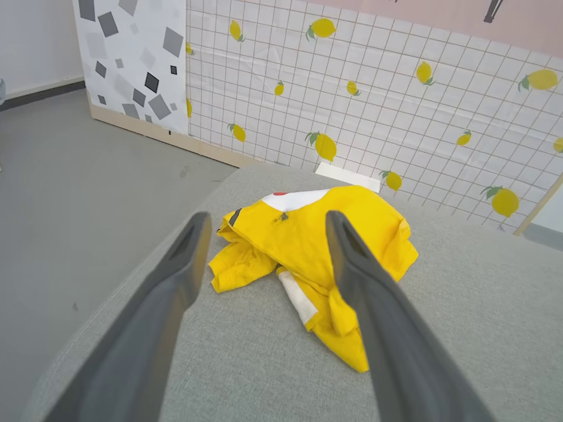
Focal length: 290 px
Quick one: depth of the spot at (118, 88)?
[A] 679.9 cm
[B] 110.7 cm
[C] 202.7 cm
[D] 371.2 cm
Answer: B
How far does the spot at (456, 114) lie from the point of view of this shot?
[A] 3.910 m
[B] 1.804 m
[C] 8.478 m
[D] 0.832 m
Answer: D
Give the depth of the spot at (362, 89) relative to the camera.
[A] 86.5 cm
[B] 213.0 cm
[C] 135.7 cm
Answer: A
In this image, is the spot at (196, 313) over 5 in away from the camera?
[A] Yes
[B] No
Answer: A
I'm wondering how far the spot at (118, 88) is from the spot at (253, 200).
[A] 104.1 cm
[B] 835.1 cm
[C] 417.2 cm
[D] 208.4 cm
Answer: A
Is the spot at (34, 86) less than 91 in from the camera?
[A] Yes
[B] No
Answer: A
